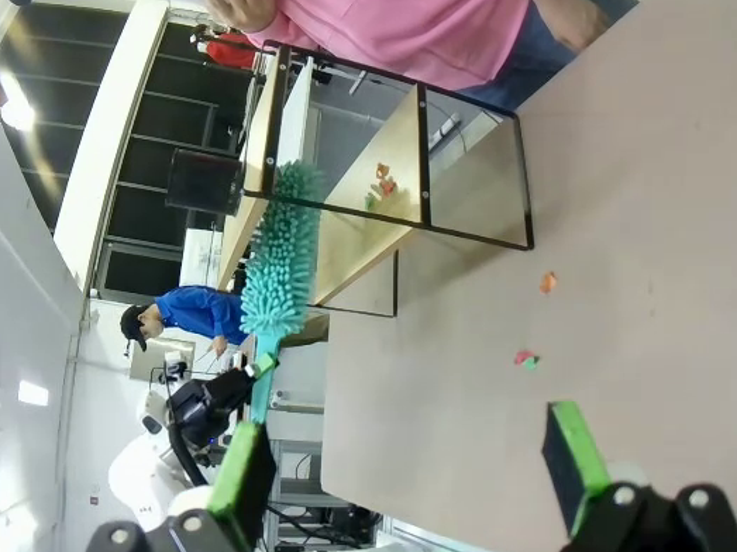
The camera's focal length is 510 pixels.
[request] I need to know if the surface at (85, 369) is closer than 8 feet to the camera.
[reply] No
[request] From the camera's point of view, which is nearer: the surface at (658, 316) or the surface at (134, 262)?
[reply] The surface at (658, 316)
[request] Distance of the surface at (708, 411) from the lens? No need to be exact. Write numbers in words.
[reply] One foot
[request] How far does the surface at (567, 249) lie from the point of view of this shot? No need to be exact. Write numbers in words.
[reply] Two feet
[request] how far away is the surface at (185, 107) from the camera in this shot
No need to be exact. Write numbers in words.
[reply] Seventeen feet
